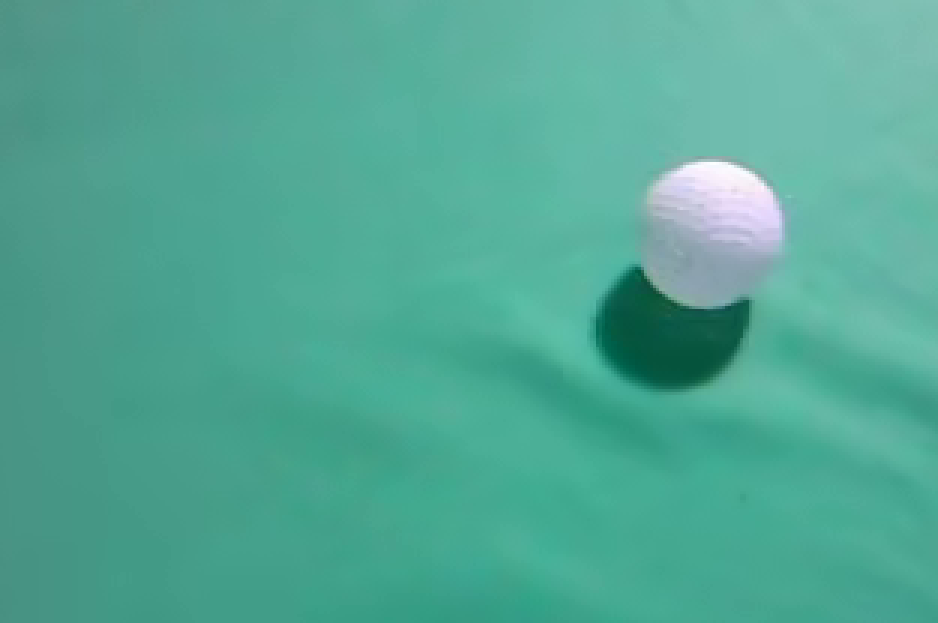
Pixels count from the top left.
width (the white dimpled ball):
0.04 m.
